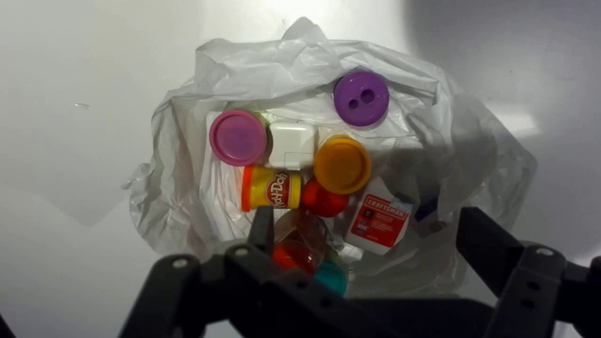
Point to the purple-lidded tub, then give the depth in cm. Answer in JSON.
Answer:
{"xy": [361, 98], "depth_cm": 28.6}

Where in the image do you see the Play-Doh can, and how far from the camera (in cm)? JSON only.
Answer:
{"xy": [272, 188], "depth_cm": 32.7}

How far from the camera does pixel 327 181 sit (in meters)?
0.308

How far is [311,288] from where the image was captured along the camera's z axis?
0.298 feet

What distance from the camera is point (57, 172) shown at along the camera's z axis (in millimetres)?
392

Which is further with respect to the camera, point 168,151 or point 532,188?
point 532,188

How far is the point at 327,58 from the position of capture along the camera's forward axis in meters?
0.278

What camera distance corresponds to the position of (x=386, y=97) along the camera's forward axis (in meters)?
0.282

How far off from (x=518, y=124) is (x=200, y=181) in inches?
12.38

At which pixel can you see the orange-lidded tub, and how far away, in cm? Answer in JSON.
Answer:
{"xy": [342, 164], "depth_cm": 30.5}

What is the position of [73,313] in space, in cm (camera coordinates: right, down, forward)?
(-30.0, 18.8, 45.3)

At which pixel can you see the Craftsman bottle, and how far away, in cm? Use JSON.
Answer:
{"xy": [380, 220], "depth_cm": 33.4}

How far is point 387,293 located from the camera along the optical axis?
327mm

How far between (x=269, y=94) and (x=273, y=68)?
2.2 centimetres

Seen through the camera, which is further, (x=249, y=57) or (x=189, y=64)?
(x=189, y=64)

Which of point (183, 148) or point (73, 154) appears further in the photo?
point (73, 154)

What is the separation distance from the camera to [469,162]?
0.826ft

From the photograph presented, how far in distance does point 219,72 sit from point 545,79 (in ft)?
0.954

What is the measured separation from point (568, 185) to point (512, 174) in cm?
14.3

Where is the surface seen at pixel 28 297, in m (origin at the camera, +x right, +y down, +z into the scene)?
(-0.358, 0.166, 0.452)

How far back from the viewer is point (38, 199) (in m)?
0.404
